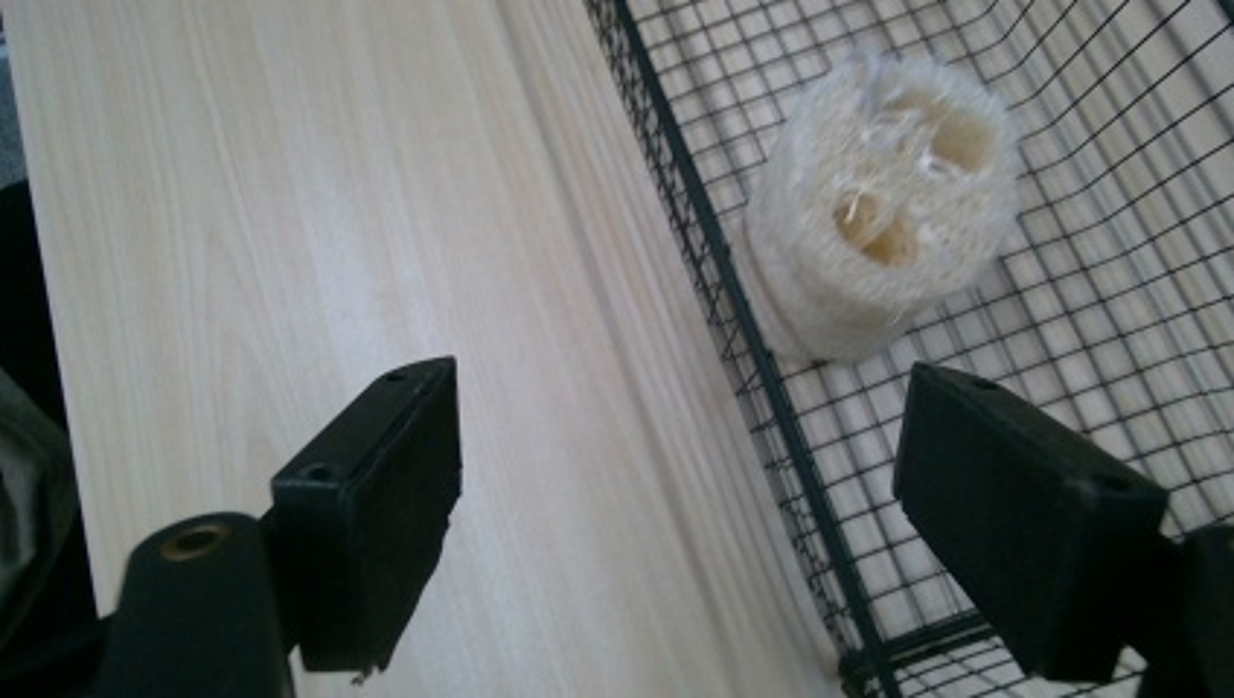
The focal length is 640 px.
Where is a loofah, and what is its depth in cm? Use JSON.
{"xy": [880, 213], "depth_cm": 15.3}
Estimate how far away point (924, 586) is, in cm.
20.9
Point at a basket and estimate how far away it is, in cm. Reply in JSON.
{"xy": [1095, 321], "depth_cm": 22.2}
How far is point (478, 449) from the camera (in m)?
0.230
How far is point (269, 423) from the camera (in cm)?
23.7
